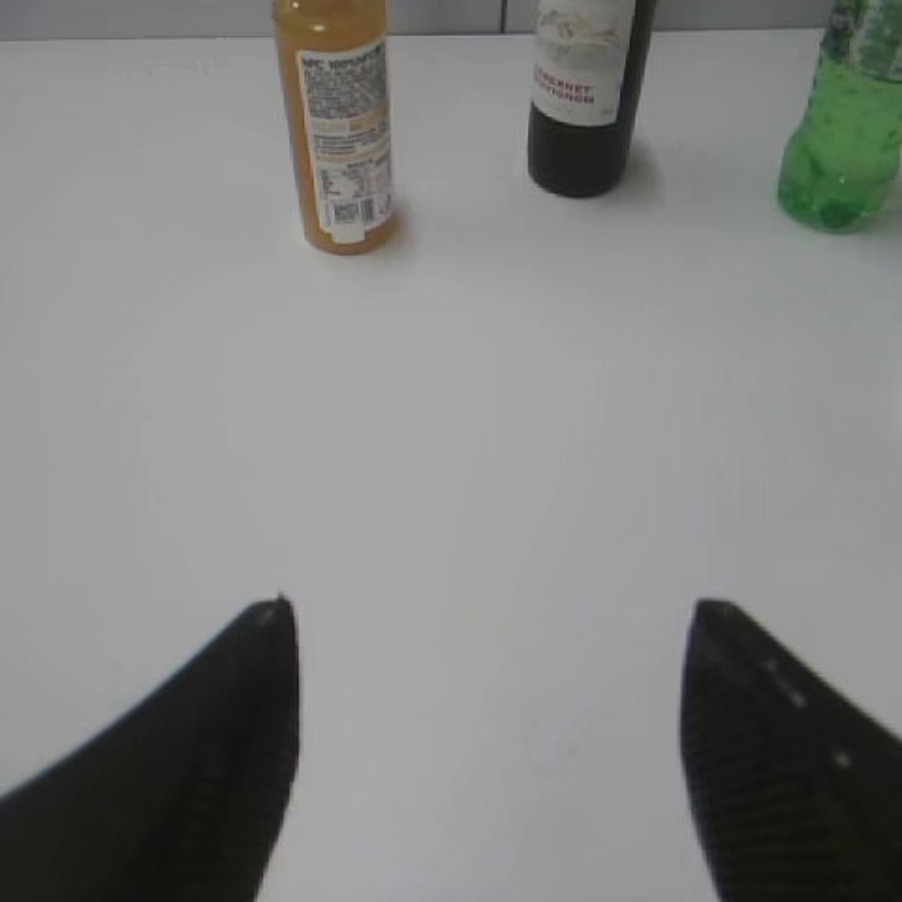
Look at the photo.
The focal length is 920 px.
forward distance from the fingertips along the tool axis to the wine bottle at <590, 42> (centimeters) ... 39.9
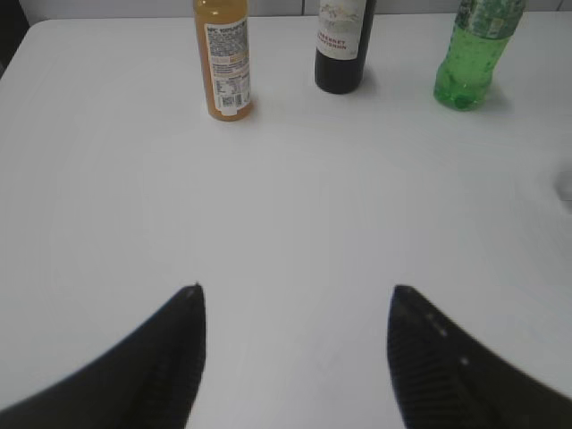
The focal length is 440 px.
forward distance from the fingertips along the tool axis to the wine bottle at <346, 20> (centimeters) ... 39.8
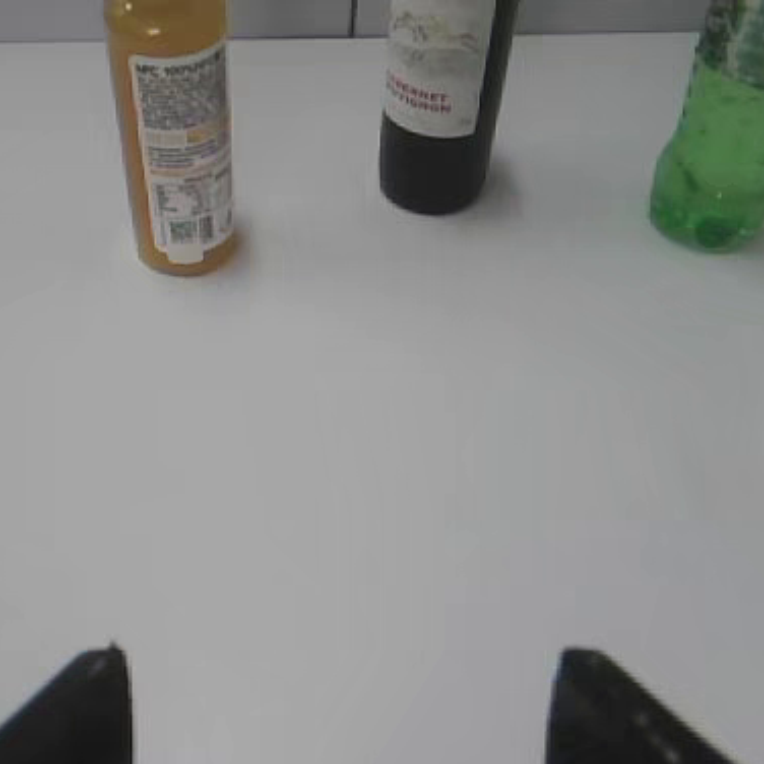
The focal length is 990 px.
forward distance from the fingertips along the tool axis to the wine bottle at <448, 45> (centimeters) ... 40.0
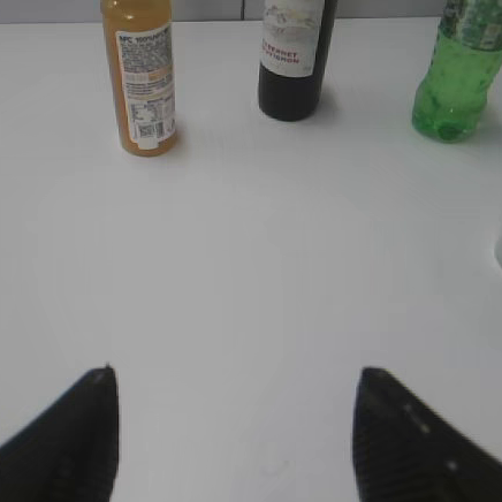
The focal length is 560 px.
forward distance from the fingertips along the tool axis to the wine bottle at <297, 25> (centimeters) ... 39.8
